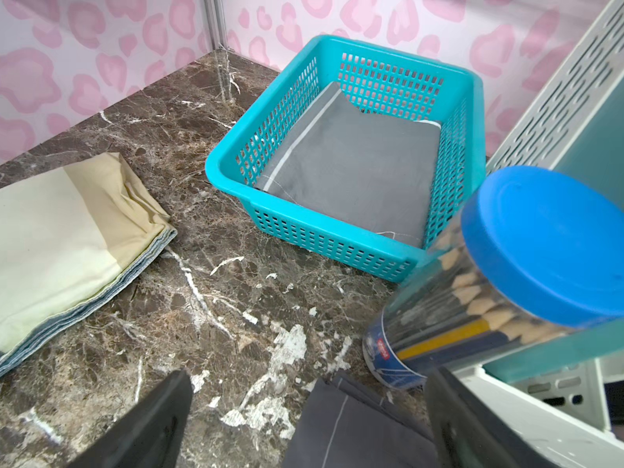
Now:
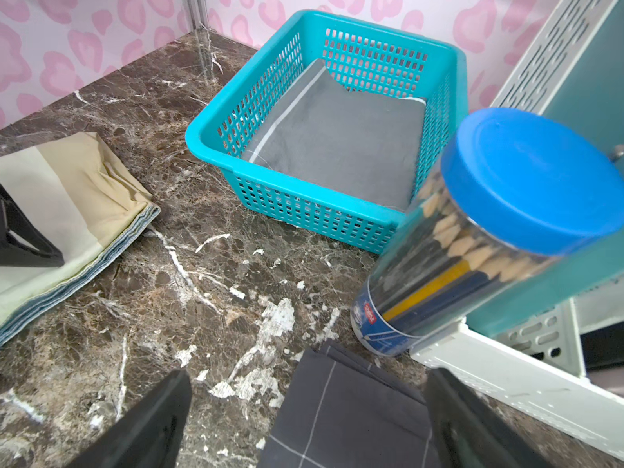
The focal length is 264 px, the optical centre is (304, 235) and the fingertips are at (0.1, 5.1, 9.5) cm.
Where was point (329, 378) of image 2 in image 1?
[340, 412]
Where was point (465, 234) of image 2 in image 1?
[486, 295]
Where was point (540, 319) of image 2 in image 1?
[561, 367]
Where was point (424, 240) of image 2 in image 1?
[442, 290]
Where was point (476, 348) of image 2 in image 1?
[494, 393]
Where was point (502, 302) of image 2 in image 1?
[522, 355]
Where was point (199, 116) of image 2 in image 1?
[220, 143]
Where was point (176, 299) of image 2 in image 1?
[191, 323]
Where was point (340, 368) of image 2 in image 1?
[352, 402]
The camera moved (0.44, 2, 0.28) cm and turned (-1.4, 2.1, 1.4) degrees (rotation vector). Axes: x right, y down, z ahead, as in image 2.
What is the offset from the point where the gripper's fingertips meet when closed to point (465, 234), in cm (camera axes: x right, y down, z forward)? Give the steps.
Same point in image 1: (486, 295)
Lens distortion: small, but non-square pixels can throw off triangulation
Depth by eye ≈ 11.3 cm
Right of the camera = (x - centre x) * depth / focal length = (465 - 304) * 11.3 / 264 = 6.9 cm
Down from the camera = (y - centre y) * depth / focal length = (234 - 235) * 11.3 / 264 = 0.0 cm
From the fingertips = (right, down, depth) - fingertips = (6.9, 0.0, 11.3) - (0.1, 5.1, 9.5) = (6.8, -5.1, 1.8) cm
Between the fingers? no
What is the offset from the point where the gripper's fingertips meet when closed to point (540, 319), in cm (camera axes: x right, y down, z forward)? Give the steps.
Same point in image 1: (561, 367)
Lens distortion: small, but non-square pixels can throw off triangulation
Depth by eye ≈ 22.9 cm
Right of the camera ≈ 20.6 cm
Down from the camera ≈ 6.8 cm
From the fingertips = (right, down, depth) - fingertips = (20.6, 6.8, 22.9) - (0.1, 5.1, 9.5) = (20.5, 1.7, 13.4) cm
Between the fingers? no
